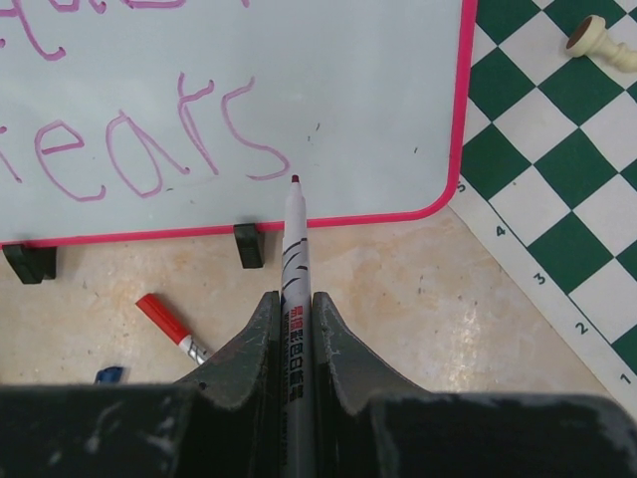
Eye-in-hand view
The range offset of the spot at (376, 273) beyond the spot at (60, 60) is 7.4 centimetres.
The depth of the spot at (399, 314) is 27.0 centimetres.
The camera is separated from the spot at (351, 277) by 27.6 centimetres.
